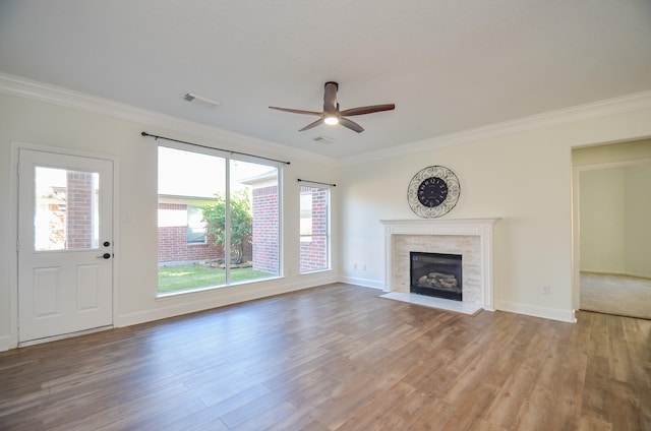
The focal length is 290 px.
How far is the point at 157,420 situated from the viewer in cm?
193

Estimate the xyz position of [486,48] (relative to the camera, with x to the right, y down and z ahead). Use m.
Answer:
(1.43, -1.48, 2.55)

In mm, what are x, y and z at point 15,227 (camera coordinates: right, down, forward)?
(-3355, 127, 3125)

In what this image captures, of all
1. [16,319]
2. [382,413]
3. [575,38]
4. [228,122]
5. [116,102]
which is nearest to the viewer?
[382,413]

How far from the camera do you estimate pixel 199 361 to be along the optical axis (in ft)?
9.09

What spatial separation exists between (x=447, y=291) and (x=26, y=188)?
5950mm

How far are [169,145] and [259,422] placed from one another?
12.5ft

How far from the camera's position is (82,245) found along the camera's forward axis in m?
3.52

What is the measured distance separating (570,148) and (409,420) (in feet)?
13.6

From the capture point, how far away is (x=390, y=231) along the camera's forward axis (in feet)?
18.5

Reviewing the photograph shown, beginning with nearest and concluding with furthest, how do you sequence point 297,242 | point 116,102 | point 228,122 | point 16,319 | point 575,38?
point 575,38 < point 16,319 < point 116,102 < point 228,122 < point 297,242

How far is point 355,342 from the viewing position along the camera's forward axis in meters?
3.22

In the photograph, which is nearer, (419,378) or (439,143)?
(419,378)

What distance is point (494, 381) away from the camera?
2.41m

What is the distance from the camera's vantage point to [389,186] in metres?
5.89

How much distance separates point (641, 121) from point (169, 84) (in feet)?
18.5

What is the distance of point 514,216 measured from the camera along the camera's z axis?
440cm

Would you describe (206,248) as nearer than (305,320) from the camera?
No

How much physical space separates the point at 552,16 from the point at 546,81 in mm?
1204

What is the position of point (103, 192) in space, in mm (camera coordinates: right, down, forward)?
(-2827, -291, 3670)

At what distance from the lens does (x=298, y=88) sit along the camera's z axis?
10.8 feet

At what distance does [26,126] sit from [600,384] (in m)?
6.13

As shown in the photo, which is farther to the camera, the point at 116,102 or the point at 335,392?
the point at 116,102
